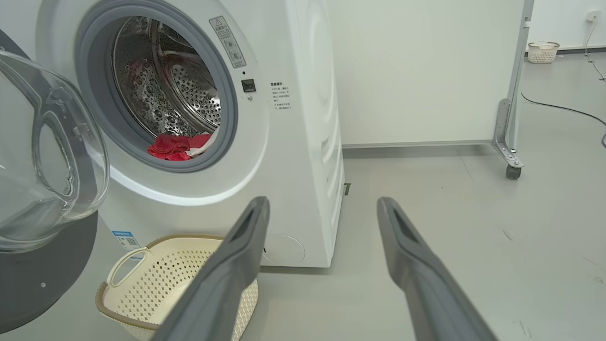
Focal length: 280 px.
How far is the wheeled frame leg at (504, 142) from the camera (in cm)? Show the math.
Physical size ~ 24.7 cm
Opposite edges: (498, 109), (512, 178)
Size in pixels = sqrt((512 - 498)**2 + (178 - 109)**2) = 70 px
Depth = focal length * physical size / size in pixels = 280 * 24.7 / 70 = 98.8 cm
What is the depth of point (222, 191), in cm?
59.7
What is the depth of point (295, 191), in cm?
55.8
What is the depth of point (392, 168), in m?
1.088
